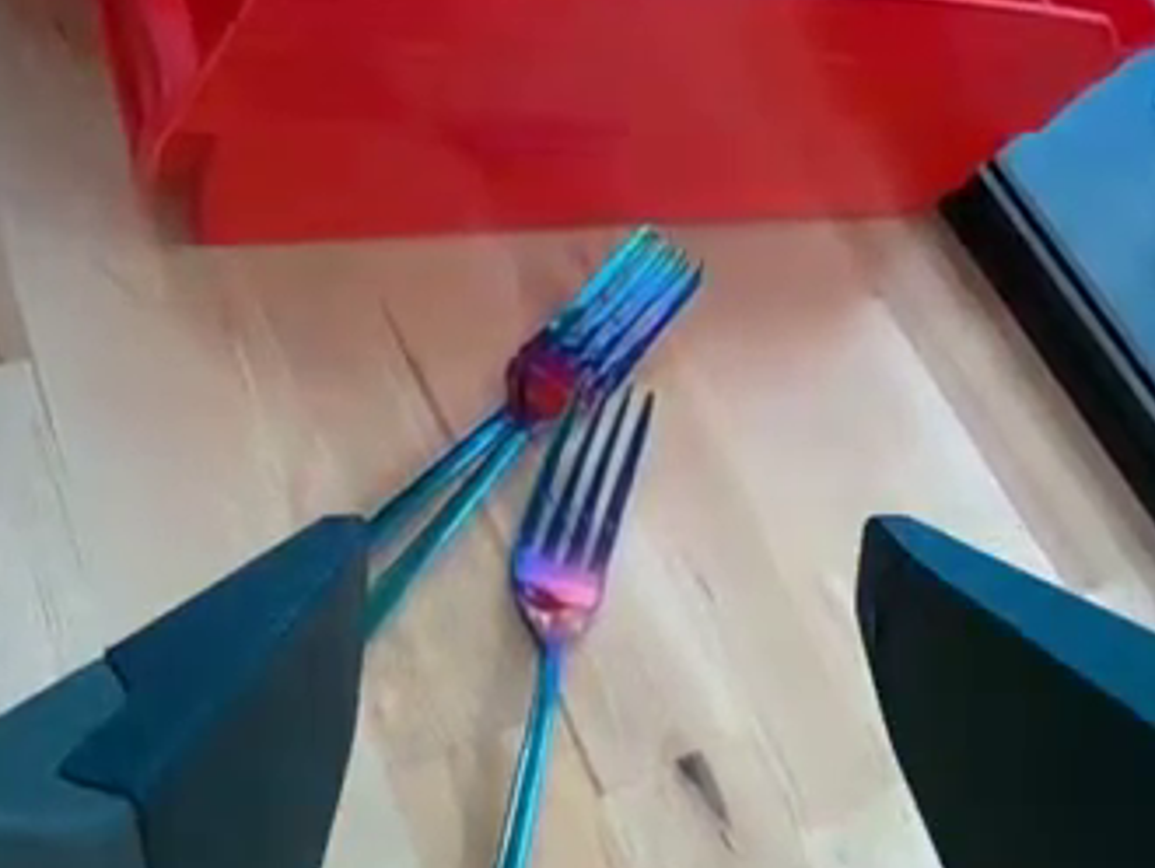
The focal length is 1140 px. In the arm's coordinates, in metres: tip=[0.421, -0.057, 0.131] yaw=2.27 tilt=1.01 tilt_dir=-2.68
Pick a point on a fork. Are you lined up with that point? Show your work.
Fork: at (575, 509)
Spot straight below the gripper: (321, 859)
Offset right in the image: about 0.054 m
Offset up in the image: about 0.084 m
Image right, in the arm's axes = (cos(yaw), sin(yaw)) = (cos(2.27), sin(2.27)) = (-0.644, 0.765)
Image up, in the arm's axes = (-sin(yaw), cos(yaw)) = (-0.765, -0.644)
Move = offset right * image right + offset up * image up = 0.054 * (-0.644, 0.765) + 0.084 * (-0.765, -0.644) = (-0.099, -0.013) m
Goal = tip + move = (0.421, -0.057) + (-0.099, -0.013) = (0.322, -0.070) m
Distance to move = sqrt((-0.099)^2 + (-0.013)^2) = 0.100 m
Lined up (within 0.02 m)? 0.100 >= 0.02, so no
